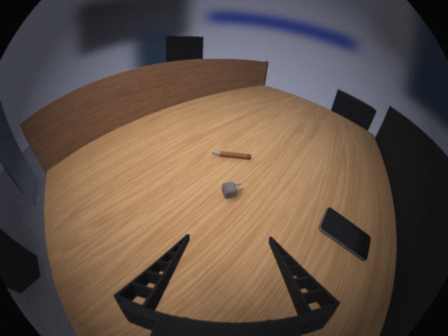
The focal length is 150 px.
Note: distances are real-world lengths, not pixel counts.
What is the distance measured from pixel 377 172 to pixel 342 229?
0.432m

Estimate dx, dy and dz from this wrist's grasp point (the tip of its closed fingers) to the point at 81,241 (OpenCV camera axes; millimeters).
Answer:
(-292, 76, 44)

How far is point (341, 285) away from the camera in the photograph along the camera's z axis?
0.538 ft

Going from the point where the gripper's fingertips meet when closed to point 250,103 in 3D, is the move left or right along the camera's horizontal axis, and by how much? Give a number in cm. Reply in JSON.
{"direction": "right", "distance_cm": 13.5}

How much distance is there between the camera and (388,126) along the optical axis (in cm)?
54.7

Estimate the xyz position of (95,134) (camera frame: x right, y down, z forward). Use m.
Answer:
(-0.497, -0.129, 0.443)

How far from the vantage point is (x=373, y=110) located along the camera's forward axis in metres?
1.155

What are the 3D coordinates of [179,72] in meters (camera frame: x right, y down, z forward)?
(-0.205, -0.443, 0.595)

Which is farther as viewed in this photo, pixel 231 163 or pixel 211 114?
pixel 211 114

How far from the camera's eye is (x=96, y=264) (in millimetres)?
170

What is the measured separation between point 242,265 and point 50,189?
0.577 m

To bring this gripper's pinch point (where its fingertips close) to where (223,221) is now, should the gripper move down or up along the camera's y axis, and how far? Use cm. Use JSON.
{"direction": "down", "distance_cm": 2.6}

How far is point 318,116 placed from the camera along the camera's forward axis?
0.749 metres

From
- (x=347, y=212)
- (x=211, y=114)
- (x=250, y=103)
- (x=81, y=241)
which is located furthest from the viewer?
(x=250, y=103)

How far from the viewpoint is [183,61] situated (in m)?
0.579

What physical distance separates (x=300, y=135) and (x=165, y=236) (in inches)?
21.91

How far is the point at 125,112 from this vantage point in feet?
1.666

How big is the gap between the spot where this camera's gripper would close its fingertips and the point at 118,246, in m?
0.215

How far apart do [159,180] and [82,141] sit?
16.38 inches

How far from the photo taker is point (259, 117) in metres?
0.625

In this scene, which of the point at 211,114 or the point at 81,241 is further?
the point at 211,114

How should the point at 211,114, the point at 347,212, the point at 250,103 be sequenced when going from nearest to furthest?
the point at 347,212, the point at 211,114, the point at 250,103

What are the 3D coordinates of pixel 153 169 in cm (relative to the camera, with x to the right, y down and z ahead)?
(-17.5, 0.4, 35.6)

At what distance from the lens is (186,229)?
25.3cm

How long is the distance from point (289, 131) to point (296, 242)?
0.432 meters

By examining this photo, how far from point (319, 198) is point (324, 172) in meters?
0.114
